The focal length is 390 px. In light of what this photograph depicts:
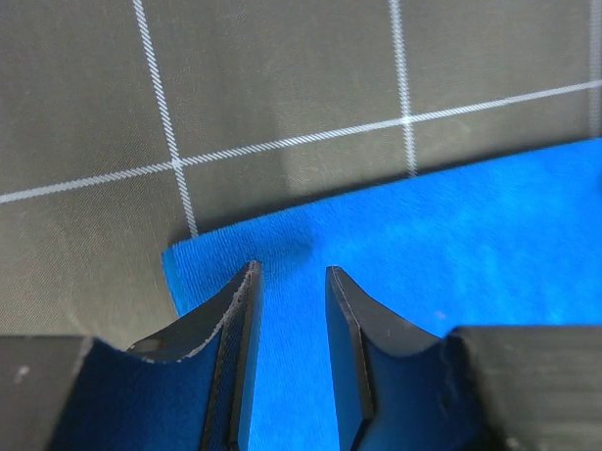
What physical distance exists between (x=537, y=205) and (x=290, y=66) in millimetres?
142

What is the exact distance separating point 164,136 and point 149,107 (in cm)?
1.2

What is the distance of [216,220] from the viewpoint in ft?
0.542

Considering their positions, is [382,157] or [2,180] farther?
[382,157]

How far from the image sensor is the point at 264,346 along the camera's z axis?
0.580 ft

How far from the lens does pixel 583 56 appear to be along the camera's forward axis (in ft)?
0.629

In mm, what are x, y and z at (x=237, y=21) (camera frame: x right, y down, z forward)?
(-25, -81, 151)

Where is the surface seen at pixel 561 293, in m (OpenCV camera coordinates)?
(0.144, 0.038, 0.210)

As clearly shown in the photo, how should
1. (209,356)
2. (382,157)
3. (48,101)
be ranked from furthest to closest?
1. (382,157)
2. (48,101)
3. (209,356)

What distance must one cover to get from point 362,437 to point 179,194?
0.118m

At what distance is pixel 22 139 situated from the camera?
142 millimetres

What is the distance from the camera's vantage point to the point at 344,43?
0.532 feet

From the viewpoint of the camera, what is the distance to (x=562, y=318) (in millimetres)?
212

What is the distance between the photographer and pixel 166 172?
0.156 metres

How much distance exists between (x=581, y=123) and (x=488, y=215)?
7.5 centimetres

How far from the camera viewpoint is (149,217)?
15.8 cm

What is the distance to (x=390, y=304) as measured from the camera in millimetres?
185

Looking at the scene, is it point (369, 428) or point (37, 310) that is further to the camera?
point (37, 310)

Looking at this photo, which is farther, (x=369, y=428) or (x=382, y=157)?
(x=382, y=157)

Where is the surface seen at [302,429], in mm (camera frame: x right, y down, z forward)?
(1, 101, 189)

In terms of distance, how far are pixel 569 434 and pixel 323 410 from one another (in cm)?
17.9

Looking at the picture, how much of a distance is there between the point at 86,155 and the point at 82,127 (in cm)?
1.0

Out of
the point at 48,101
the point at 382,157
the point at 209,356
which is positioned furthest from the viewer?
the point at 382,157
